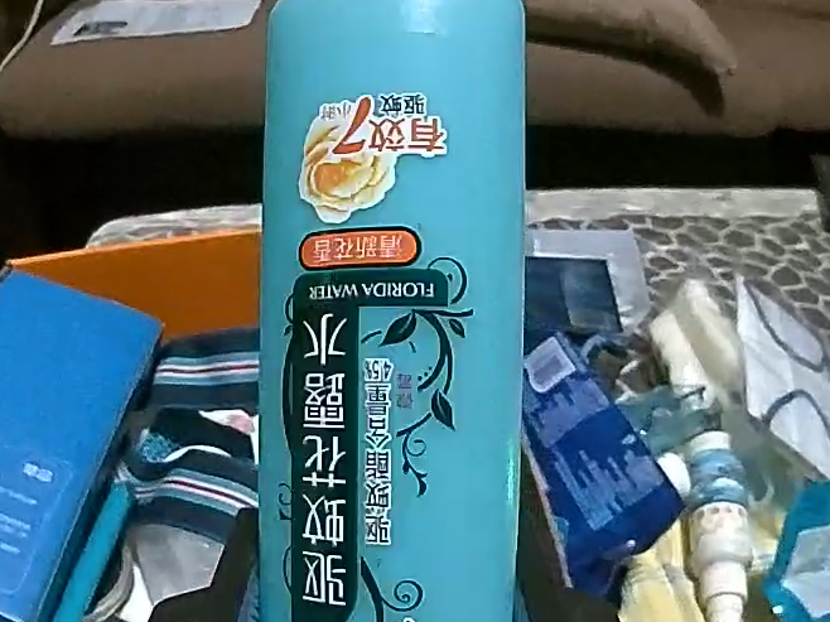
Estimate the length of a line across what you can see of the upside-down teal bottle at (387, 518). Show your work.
Real span ≈ 3.3 cm
Endpoints: (259, 516), (516, 521)
Span in pixels = sqrt((516 - 259)^2 + (521 - 516)^2) = 257 px
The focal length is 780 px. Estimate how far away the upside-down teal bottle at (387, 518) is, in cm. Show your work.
Depth = focal length * real span / span in pixels = 780 * 3.3 / 257 = 10.0 cm
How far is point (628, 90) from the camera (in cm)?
105.3
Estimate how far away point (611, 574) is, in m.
0.31
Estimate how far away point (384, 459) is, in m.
0.09
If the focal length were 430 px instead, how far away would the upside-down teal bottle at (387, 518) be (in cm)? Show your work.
Depth = focal length * real span / span in pixels = 430 * 3.3 / 257 = 5.5 cm
